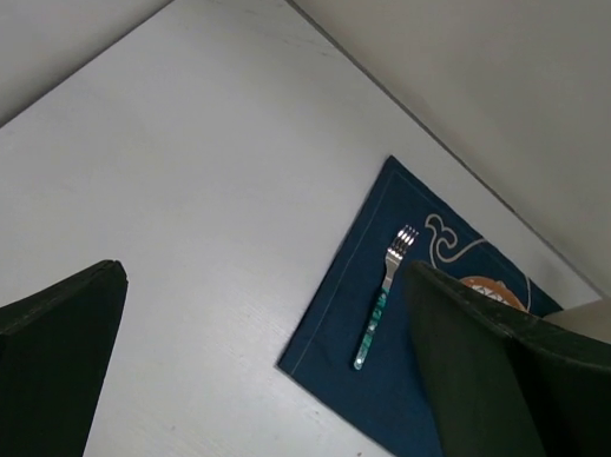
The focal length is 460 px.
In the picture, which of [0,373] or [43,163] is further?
[43,163]

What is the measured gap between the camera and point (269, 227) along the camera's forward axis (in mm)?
574

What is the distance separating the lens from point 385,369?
58.8cm

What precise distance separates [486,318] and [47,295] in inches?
3.84

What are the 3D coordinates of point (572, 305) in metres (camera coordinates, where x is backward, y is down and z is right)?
(-0.807, 0.131, 0.454)

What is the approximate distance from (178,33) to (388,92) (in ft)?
1.151

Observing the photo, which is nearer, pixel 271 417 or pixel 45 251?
pixel 45 251

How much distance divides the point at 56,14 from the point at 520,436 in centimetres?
51.5

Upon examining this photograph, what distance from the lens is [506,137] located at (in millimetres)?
734

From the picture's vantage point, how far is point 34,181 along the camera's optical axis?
45.7cm

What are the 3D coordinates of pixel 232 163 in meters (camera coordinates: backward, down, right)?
(-0.577, -0.083, -0.092)

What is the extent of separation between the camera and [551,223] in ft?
2.679

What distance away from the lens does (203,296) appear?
0.507 metres

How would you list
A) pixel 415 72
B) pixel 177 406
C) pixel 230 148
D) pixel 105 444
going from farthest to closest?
pixel 415 72 > pixel 230 148 > pixel 177 406 > pixel 105 444

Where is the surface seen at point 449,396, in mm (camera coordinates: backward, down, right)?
(-113, 40, 35)

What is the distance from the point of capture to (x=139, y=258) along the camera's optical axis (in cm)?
48.6

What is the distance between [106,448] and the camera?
41.9 cm

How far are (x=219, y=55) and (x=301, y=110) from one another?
0.135 metres

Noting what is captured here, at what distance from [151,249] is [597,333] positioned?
61.6cm

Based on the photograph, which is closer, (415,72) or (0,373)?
(0,373)

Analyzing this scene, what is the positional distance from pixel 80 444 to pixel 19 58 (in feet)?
1.478

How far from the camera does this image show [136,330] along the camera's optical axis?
462mm

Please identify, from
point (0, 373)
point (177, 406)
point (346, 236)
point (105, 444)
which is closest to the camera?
point (0, 373)
